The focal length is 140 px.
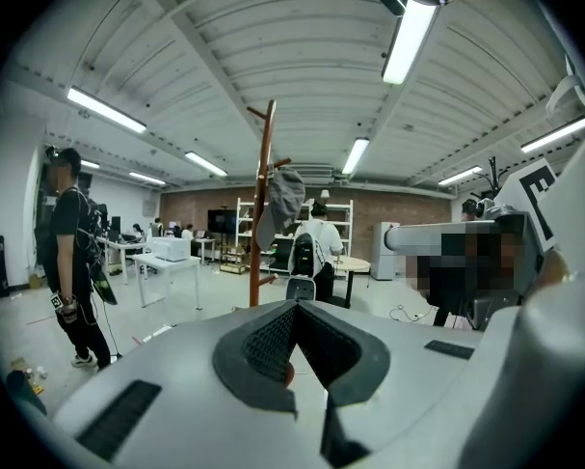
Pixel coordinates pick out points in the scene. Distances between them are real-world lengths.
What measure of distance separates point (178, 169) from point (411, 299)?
20.676 feet

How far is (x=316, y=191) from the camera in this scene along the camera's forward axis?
392.4cm

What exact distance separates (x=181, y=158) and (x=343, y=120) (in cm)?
330.1

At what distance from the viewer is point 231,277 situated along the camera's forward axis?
3.15m

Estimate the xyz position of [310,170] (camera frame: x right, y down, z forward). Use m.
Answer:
(0.439, -1.545, 3.308)

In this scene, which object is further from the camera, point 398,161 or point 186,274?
point 186,274

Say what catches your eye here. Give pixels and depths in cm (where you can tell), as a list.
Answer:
- white box (168, 247): 137.4 cm
- worktop (182, 262): 148.4 cm
- shelves (237, 237): 367.8 cm
- backpack (317, 247)

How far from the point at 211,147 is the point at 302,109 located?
2.02 meters

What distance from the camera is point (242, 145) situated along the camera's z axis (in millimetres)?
2523

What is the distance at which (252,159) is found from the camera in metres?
3.12

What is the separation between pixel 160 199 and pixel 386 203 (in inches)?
310.78

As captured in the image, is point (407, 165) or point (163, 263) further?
point (407, 165)

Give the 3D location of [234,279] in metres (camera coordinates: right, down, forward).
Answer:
(-1.285, 1.003, 3.061)

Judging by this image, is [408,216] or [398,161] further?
[408,216]

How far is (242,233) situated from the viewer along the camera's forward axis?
3866 millimetres

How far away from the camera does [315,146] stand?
253.0cm

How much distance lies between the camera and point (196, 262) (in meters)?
1.74

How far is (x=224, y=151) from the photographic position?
2.70m
